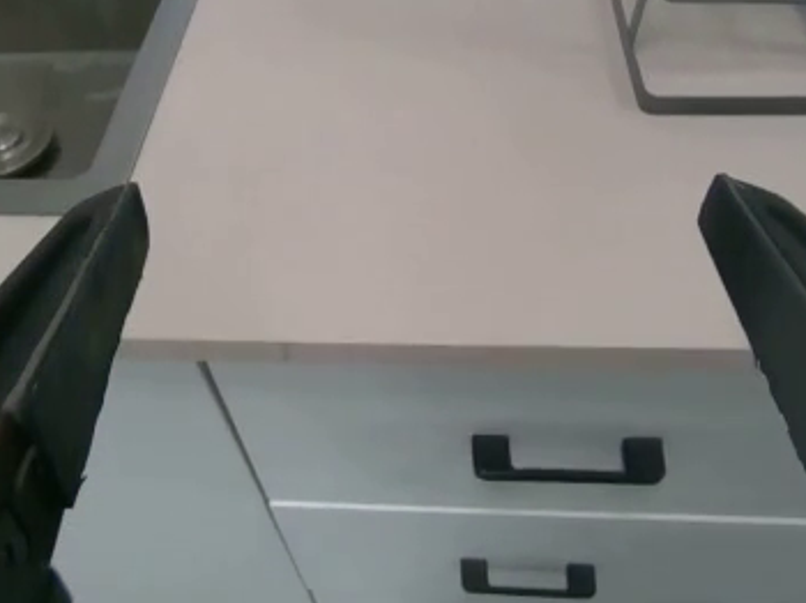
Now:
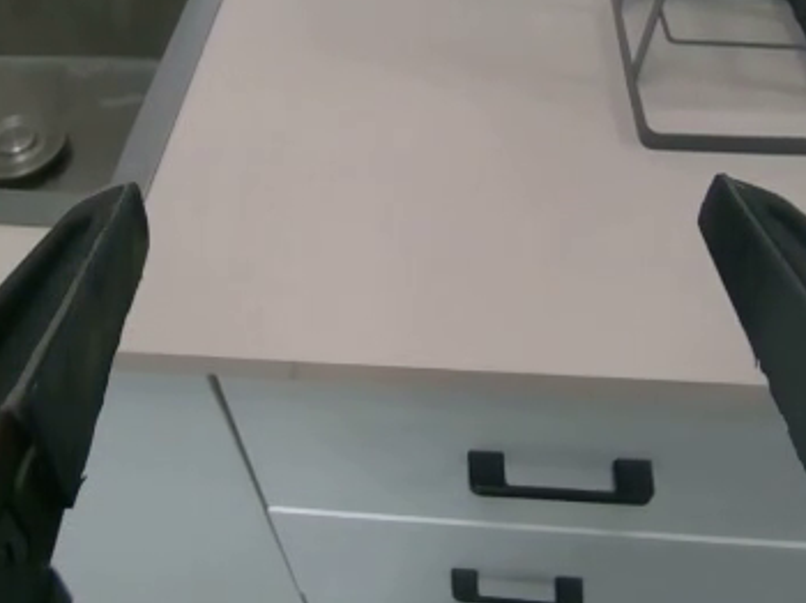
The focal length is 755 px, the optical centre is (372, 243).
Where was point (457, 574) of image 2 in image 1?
[466, 564]
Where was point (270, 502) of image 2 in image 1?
[271, 497]
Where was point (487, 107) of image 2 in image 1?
[478, 78]
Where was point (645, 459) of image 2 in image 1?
[655, 436]
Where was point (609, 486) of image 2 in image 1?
[618, 466]
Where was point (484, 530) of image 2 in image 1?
[492, 517]
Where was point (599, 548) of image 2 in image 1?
[611, 532]
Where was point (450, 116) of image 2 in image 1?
[440, 88]
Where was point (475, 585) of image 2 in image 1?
[485, 575]
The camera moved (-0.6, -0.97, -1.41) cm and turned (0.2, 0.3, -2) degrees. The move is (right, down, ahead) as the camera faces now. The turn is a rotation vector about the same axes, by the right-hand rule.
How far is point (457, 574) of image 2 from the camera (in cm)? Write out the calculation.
In image 1: (466, 564)
Lens distortion: small
Corrected for the turn = (466, 564) rotated by (-0.2, -0.3, 2) degrees = (451, 570)
Parallax in x = 451 - 457 = -6 px, too small to triangulate
Estimated depth ≈ 61.0 cm
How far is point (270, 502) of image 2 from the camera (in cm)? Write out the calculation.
In image 1: (271, 497)
Lens distortion: small
Corrected for the turn = (271, 497) rotated by (-0.2, -0.3, 2) degrees = (258, 496)
Parallax in x = 258 - 270 = -12 px
Pixels from centre = 258 - 372 = -114 px
Depth = (focal length × move right - pixels from centre × move ahead) / parallax = (755 × (-0.6) - (-114) × (-1.41)) / (-12) = (-453 - 160.74) / (-12) = -613.74 / (-12) = 51.1 cm
